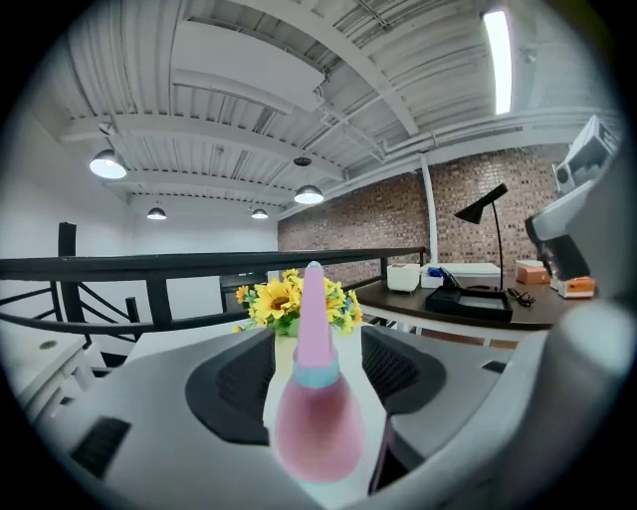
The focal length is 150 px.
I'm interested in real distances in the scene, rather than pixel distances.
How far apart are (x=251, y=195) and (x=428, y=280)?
17.977 feet

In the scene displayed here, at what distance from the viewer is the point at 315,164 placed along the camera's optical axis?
10.374ft

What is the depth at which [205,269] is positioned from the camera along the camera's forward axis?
0.463 metres

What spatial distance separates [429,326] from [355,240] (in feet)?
11.462

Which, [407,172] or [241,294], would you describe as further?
[407,172]

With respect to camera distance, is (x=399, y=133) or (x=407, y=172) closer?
(x=399, y=133)

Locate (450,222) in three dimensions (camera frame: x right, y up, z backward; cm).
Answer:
(243.9, 59.2, -225.0)

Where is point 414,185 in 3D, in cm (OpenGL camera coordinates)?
(202.4, 146.1, -272.7)

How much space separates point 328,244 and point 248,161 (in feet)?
10.193

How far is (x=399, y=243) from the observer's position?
3060 millimetres

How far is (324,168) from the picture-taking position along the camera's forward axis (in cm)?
337.9

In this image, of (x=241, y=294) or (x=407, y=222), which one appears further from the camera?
(x=407, y=222)

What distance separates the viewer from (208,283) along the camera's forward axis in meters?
4.482

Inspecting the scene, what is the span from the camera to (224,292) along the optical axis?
17.684 feet

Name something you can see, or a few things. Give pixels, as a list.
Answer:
- pink cone-capped plastic spray bottle (316,398)

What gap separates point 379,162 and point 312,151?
1660 millimetres

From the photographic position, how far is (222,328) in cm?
40.5

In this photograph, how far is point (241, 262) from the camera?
0.548 meters
